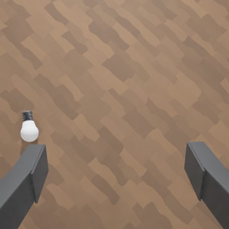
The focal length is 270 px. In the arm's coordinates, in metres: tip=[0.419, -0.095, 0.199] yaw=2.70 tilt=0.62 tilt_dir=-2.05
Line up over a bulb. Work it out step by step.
Bulb: at (28, 127)
Going straight down, the gripper lands at: (110, 165)
Offset right in the image ≈ -0.088 m
Offset up in the image ≈ 0.041 m
Image right, in the arm's axes = (cos(yaw), sin(yaw)) = (cos(2.70), sin(2.70)) = (-0.904, 0.427)
Image up, in the arm's axes = (-sin(yaw), cos(yaw)) = (-0.427, -0.904)
Move = offset right × image right + offset up × image up = -0.088 × (-0.904, 0.427) + 0.041 × (-0.427, -0.904) = (0.062, -0.075) m
New position = tip + move = (0.419, -0.095) + (0.062, -0.075) = (0.481, -0.170) m
Distance to move = √(0.062² + (-0.075)²) = 0.097 m
Lined up already (within 0.02 m)? 0.097 ≥ 0.02, so no
